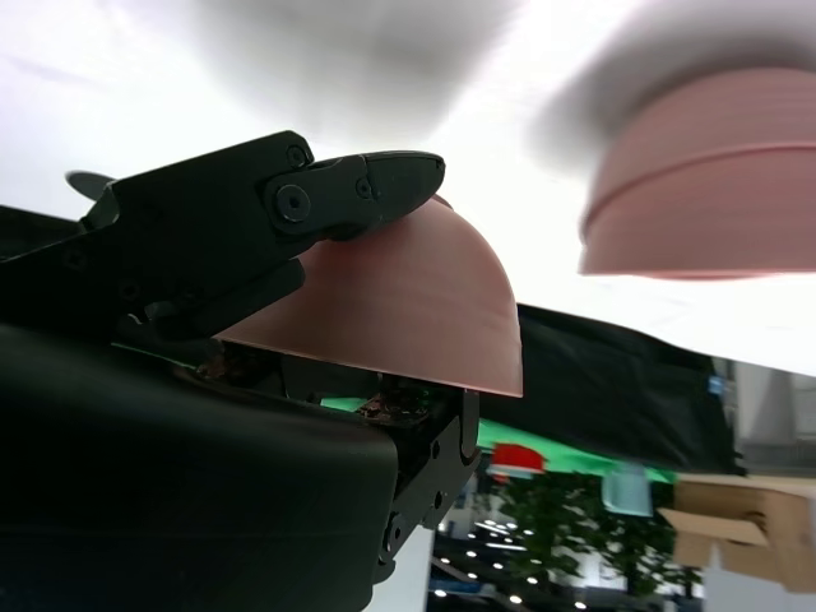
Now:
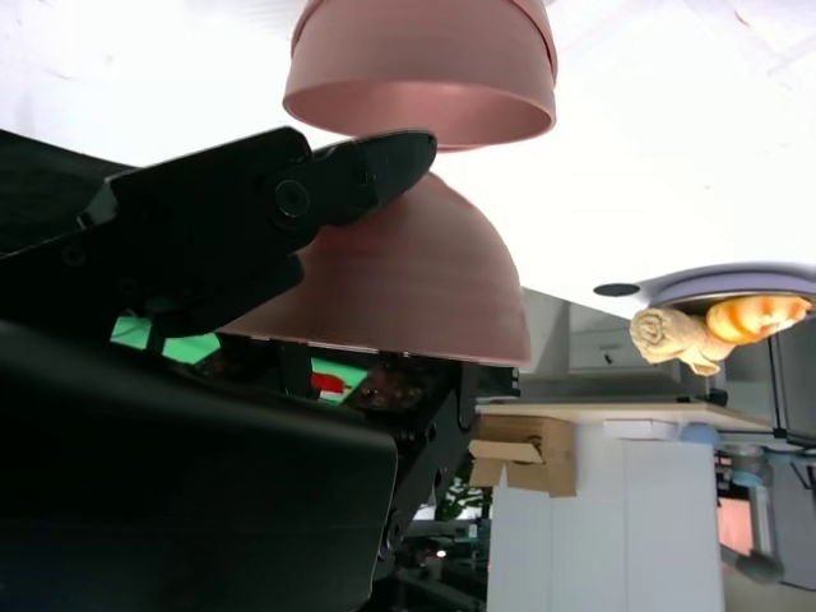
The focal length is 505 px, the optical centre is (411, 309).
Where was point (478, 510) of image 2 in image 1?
[678, 587]
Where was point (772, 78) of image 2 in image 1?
out of view
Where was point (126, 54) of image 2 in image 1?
hidden
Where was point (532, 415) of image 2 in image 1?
[750, 486]
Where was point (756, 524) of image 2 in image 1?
out of view
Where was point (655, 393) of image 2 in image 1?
out of view
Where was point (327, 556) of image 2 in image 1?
on the gripper
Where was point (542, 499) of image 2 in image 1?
[773, 590]
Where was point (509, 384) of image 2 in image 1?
[730, 461]
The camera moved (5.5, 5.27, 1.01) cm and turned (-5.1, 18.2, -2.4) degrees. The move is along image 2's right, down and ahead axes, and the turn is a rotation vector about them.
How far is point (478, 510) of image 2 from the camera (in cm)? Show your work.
In image 1: (678, 587)
Lens distortion: small
Without the rotation = (678, 587) rotated by (5.1, -18.2, 2.4) degrees = (482, 513)
Disparity in x = 482 - 478 = 4 px, too small to triangulate
Depth by eye ~ 407.7 cm
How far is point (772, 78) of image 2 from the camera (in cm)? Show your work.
In image 1: out of view, so can't triangulate
Depth by eye ~ 28.8 cm
